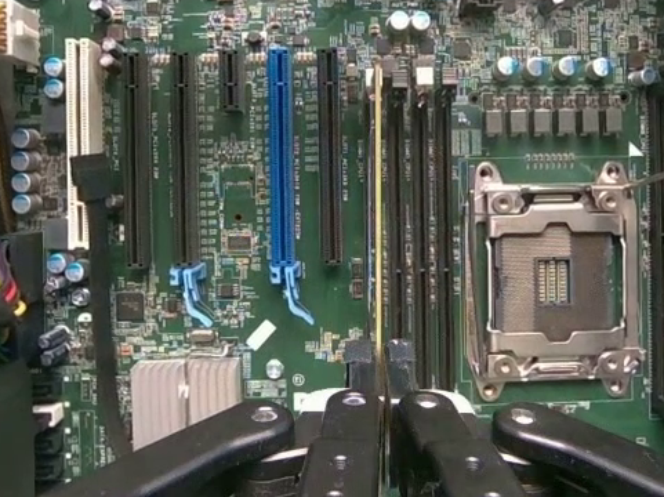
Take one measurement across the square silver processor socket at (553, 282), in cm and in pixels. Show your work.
Physical size ≈ 8.4 cm
Opposite edges: (551, 185), (556, 380)
Apparent size = √((556 − 551)² + (380 − 185)²) = 195 px
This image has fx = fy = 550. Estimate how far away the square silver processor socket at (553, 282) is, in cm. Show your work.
Distance from the camera = focal length × physical size ÷ apparent size = 550 × 8.4 ÷ 195 = 23.7 cm
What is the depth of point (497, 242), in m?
0.234
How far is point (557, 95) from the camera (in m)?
0.238
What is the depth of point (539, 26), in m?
0.238
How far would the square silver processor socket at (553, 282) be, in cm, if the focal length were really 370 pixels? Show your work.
Distance from the camera = focal length × physical size ÷ apparent size = 370 × 8.4 ÷ 195 = 15.9 cm
